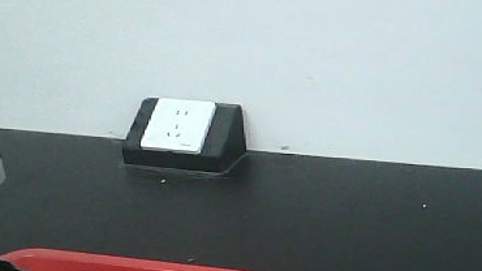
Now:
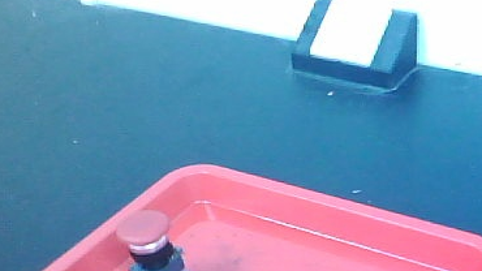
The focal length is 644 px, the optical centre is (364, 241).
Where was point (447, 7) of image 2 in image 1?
[266, 97]
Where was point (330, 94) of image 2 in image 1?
[163, 181]
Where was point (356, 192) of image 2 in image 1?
[190, 259]
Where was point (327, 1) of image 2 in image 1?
[154, 100]
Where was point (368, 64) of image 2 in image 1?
[197, 152]
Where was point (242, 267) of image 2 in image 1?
out of view
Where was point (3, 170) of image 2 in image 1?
out of view
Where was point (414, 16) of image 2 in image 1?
[238, 108]
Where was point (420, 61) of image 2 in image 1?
[249, 147]
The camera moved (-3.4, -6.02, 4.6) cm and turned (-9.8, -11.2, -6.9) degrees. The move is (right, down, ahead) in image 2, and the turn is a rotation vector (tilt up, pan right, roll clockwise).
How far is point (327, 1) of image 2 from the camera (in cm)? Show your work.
Match in image 1: (154, 100)
Lens distortion: small
Corrected for the turn = (154, 100) rotated by (9.8, 11.2, 6.9) degrees = (304, -30)
Disparity in y = -30 - 1 = -31 px
Pixels from centre = -30 - 241 = -271 px
Depth = (focal length * move down - pixels from centre * move ahead) / disparity = (644 * (-6.02) - (-271) * 4.6) / (-31) = (-3876.88 - (-1246.6)) / (-31) = -2630.28 / (-31) = 84.8 cm
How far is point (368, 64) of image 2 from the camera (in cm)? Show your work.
Match in image 1: (197, 152)
Lens distortion: small
Corrected for the turn = (197, 152) rotated by (9.8, 11.2, 6.9) degrees = (341, 28)
Disparity in y = 28 - 64 = -36 px
Pixels from centre = 28 - 241 = -213 px
Depth = (focal length * move down - pixels from centre * move ahead) / disparity = (644 * (-6.02) - (-213) * 4.6) / (-36) = (-3876.88 - (-979.8)) / (-36) = -2897.08 / (-36) = 80.5 cm
